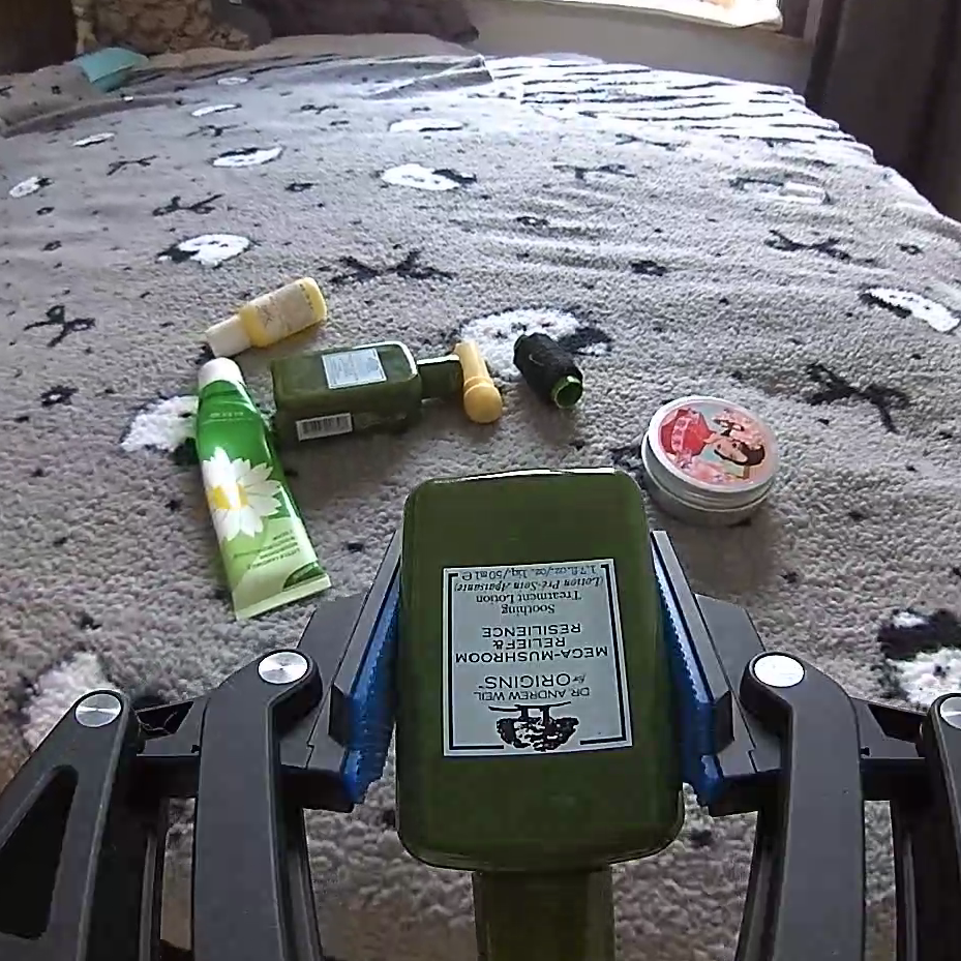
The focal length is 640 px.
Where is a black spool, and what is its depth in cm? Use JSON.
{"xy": [549, 367], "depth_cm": 34.5}
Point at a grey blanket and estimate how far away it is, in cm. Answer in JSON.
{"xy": [733, 253], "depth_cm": 51.3}
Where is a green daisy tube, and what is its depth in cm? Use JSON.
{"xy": [247, 481], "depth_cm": 29.2}
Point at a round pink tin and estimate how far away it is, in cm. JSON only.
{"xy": [713, 455], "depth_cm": 29.0}
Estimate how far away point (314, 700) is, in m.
0.075
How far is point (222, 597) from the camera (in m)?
0.246
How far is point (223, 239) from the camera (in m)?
0.515
